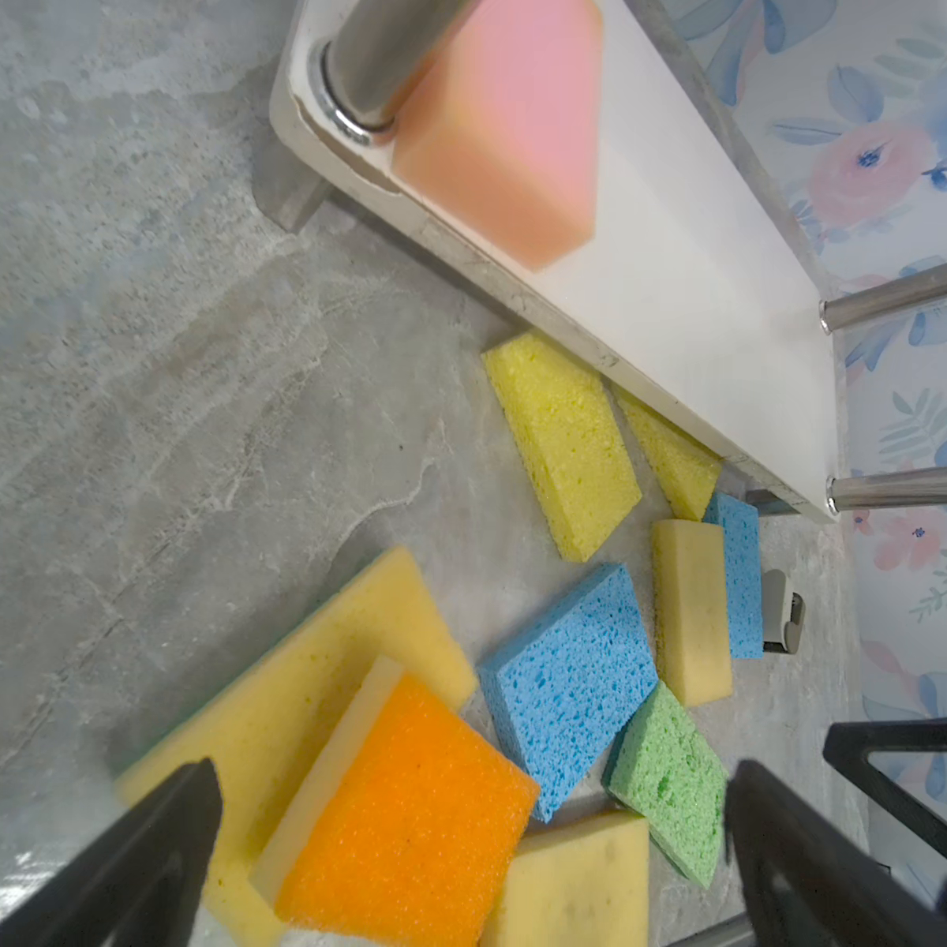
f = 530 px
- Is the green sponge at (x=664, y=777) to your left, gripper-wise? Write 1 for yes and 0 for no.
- 0
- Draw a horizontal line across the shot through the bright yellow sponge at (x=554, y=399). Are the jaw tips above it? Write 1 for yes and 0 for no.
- 0.
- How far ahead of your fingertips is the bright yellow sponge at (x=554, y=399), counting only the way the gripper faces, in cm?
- In the gripper's forward direction, the gap from the tips to the bright yellow sponge at (x=554, y=399) measures 22 cm.
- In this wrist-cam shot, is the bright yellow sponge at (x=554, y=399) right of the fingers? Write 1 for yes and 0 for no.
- 1
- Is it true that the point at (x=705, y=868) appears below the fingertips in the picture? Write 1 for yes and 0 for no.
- 1.
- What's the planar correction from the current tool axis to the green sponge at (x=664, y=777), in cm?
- The in-plane displacement from the gripper axis to the green sponge at (x=664, y=777) amounts to 12 cm to the right and 20 cm down.
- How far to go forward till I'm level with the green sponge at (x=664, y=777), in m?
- Along where the gripper points, the separation between its tips and the green sponge at (x=664, y=777) is 0.15 m.
